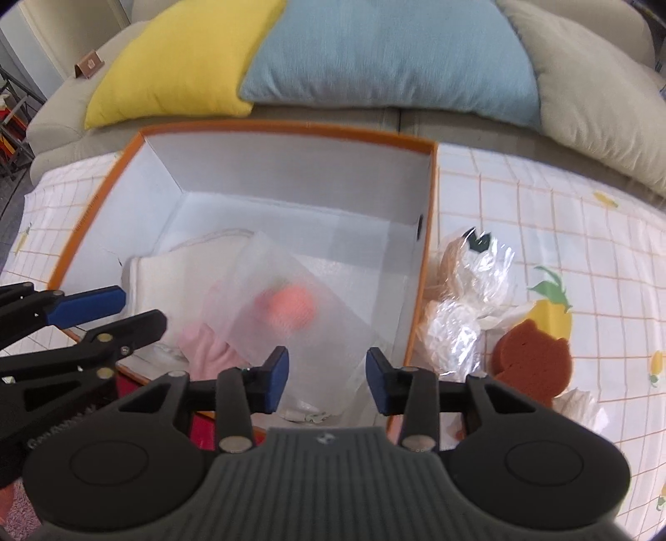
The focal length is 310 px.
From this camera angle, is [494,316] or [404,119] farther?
[404,119]

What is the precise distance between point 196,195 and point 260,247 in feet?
0.569

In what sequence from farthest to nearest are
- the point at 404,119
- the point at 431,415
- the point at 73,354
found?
the point at 404,119 → the point at 73,354 → the point at 431,415

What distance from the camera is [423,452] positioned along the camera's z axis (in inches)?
1.98

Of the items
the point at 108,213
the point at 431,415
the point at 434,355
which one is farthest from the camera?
the point at 108,213

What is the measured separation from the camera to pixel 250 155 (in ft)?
0.897

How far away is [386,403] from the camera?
9.5 centimetres

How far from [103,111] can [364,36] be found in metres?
0.508

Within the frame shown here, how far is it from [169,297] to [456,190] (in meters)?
0.331

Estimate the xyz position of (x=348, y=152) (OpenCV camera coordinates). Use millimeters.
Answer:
(17, -105, 240)

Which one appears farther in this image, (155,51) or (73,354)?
(155,51)

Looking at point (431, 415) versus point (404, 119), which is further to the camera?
point (404, 119)

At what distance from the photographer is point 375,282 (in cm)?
29.3

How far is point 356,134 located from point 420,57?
0.699ft

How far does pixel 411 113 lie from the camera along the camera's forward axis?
0.408 meters

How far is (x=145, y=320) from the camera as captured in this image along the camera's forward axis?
0.468 ft

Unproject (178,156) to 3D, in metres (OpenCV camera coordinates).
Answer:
(-0.164, -0.137, 0.296)

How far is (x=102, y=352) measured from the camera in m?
0.106

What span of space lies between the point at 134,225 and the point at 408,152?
290 millimetres

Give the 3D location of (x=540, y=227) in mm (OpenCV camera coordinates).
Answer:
(244, -62, 296)

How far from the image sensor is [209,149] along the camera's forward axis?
27.7 cm

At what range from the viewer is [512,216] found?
30.5cm

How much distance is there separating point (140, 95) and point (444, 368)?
0.580m
